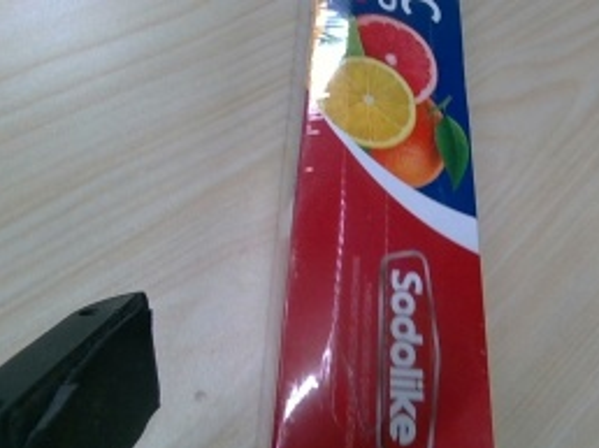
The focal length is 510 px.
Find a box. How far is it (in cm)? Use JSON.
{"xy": [381, 444], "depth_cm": 11.4}
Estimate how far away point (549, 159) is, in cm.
22.2
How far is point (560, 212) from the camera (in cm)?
21.2
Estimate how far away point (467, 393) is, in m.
0.121
